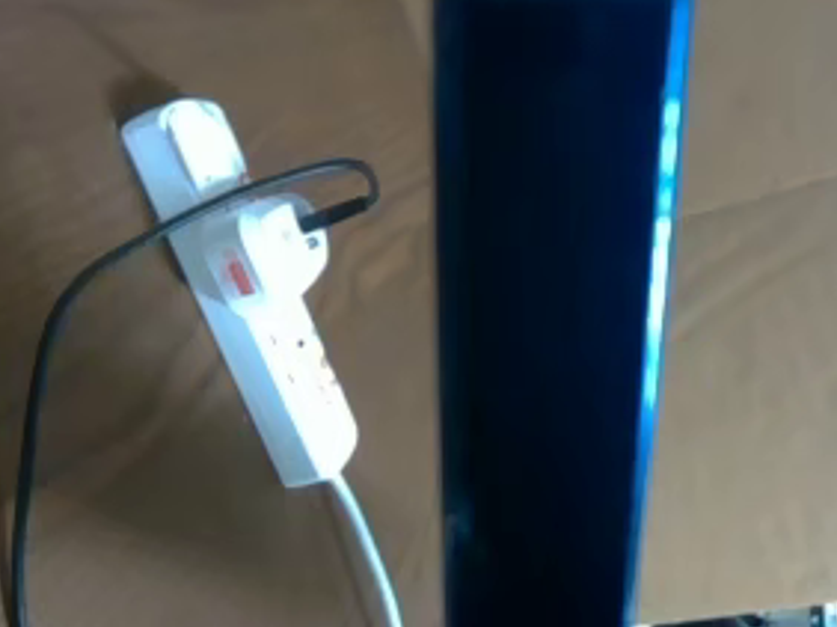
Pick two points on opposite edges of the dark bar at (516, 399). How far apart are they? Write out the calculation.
True size ≈ 1.1 cm
Edge pixels: (443, 399), (654, 399)
Size in pixels = 654 − 443 = 211 px
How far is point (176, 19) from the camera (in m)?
0.531
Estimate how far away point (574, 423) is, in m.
0.051
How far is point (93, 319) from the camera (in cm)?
42.3
